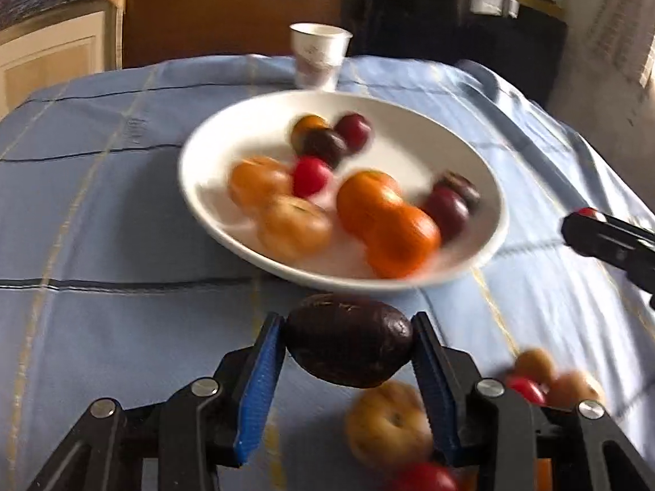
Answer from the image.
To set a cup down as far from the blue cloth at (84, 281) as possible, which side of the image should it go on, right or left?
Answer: Right.
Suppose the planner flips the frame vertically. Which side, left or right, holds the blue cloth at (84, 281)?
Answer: Left.
